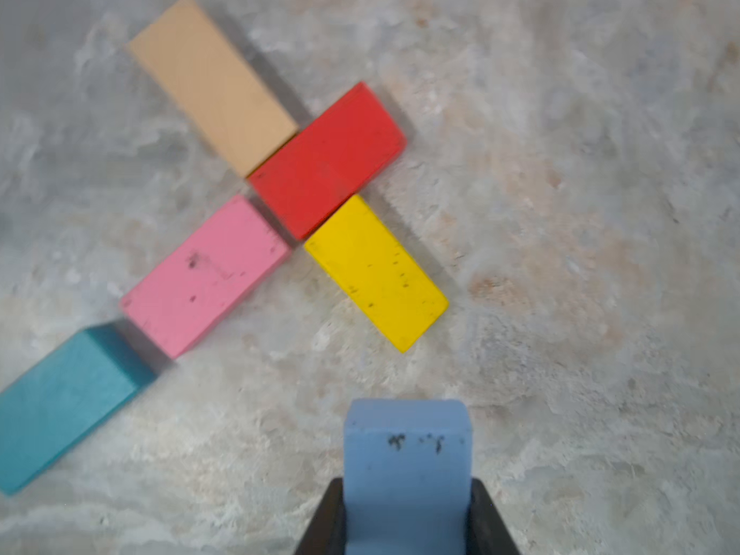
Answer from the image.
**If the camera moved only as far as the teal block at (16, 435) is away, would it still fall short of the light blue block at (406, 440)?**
No

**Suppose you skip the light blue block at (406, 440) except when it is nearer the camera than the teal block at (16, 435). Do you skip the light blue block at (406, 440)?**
No

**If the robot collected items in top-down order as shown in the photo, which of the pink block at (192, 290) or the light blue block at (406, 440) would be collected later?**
The light blue block

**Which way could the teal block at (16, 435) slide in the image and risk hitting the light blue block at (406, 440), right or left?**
Right

